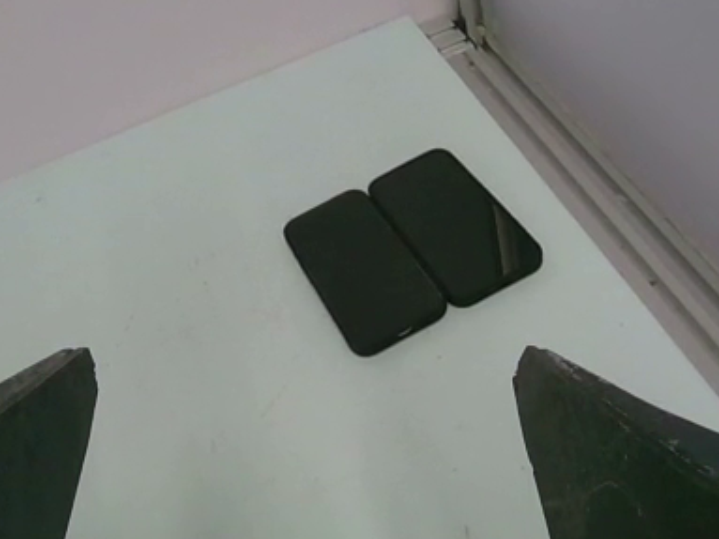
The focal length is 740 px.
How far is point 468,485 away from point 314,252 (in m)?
0.217

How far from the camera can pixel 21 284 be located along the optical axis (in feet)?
2.070

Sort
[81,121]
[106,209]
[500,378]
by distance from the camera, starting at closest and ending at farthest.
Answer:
[500,378]
[106,209]
[81,121]

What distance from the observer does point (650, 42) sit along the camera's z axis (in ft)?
1.674

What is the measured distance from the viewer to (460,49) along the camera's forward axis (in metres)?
0.758

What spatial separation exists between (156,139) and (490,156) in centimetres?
33.6

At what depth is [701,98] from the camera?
18.93 inches

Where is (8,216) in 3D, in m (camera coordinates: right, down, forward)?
(-0.347, -0.052, 0.702)

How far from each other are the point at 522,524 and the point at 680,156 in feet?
0.928

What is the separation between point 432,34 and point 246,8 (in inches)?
7.64

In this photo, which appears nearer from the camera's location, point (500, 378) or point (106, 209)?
point (500, 378)

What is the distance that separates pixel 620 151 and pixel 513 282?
17.4 centimetres

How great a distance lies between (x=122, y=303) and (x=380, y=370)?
23.0 centimetres

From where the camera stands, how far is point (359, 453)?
1.496ft

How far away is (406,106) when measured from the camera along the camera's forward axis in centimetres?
66.9

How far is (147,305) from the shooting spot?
581mm

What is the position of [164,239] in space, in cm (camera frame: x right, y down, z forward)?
(-16.9, -2.6, 62.6)

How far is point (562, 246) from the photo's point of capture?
1.727 feet

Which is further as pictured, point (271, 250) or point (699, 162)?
point (271, 250)

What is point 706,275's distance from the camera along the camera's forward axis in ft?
1.719

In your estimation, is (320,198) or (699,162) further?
(320,198)

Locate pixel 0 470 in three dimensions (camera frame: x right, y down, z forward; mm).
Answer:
(-52, 29, 102)

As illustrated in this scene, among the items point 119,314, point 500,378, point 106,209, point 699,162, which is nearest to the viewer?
point 500,378
